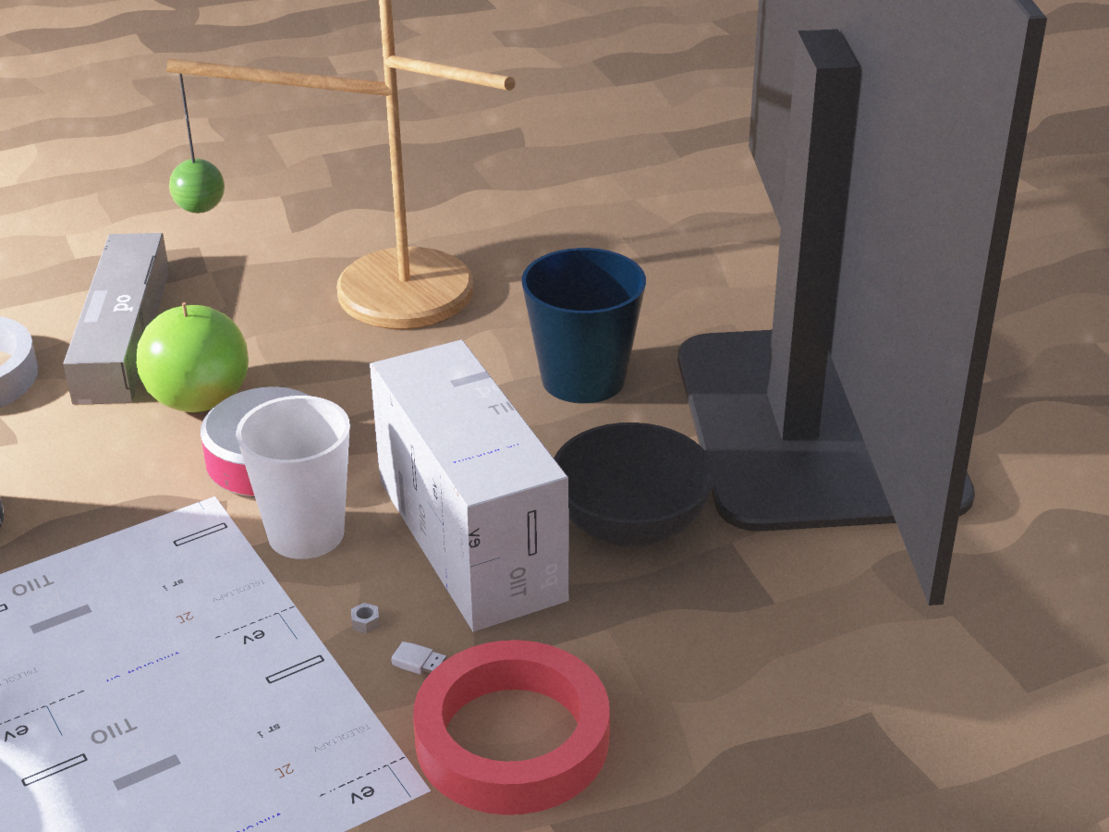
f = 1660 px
How far is the cup seen at 583,339 to the bowl seen at 635,483?
(A) 2.0 inches
(B) 0.9 inches
(C) 0.4 inches
(D) 4.3 inches
D
Find the difference in distance from the camera, the point at 197,278 versus the bowl seen at 635,483.
(A) 8.8 inches
(B) 2.8 inches
(C) 5.0 inches
A
From where the camera is, is the ball seen at 197,186 the more distant one compared to the point at 28,565?
(A) Yes
(B) No
A
Would you say the cup seen at 583,339 is behind the point at 447,195, depth-wise, from the camera's view?
(A) No
(B) Yes
A
Tell me if the point at 794,48 is nearer to the camera than 30 inches.
(A) No
(B) Yes
A
camera to the point at 153,256 distance pls
(A) 108.2 inches
(B) 504.5 inches
(C) 50.1 inches
(D) 233.7 inches
C
Please verify whether the lens is less than 30 inches from the point at 580,513.
(A) Yes
(B) No
B
Any idea how far the point at 657,322 is from the ball seen at 197,186?
(A) 23.1 inches
(B) 14.0 inches
(C) 38.1 inches
B
